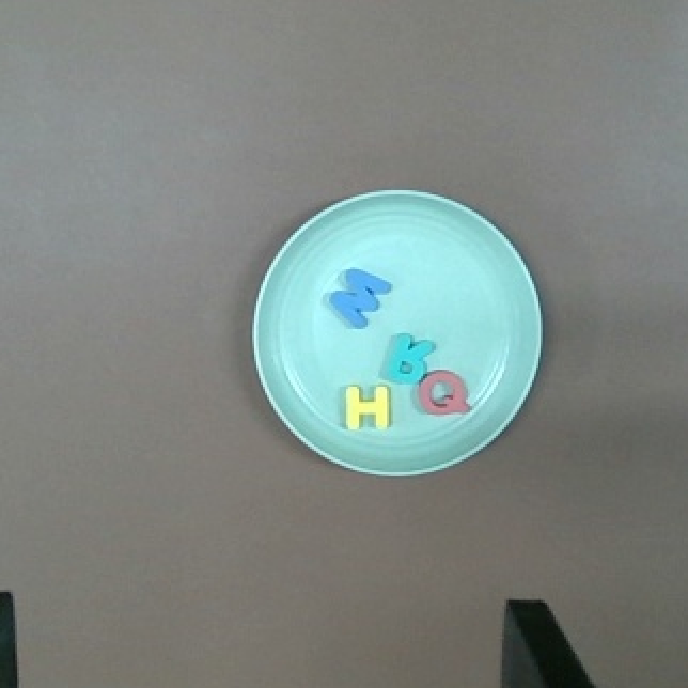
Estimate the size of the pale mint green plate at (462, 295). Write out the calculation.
Actual size ≈ 20.2 cm
Edge pixels: (333, 461), (461, 205)
Apparent size = √((461 - 333)² + (461 - 205)²) = 286 px
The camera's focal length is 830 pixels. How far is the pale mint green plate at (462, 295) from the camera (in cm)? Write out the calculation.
Distance from the camera = focal length × actual size / apparent size = 830 × 20.2 / 286 = 58.6 cm
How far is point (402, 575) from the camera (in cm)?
62.1
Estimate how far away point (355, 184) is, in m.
0.59
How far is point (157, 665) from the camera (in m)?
0.63
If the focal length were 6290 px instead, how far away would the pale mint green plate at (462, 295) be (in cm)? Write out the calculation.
Distance from the camera = focal length × actual size / apparent size = 6290 × 20.2 / 286 = 444.3 cm
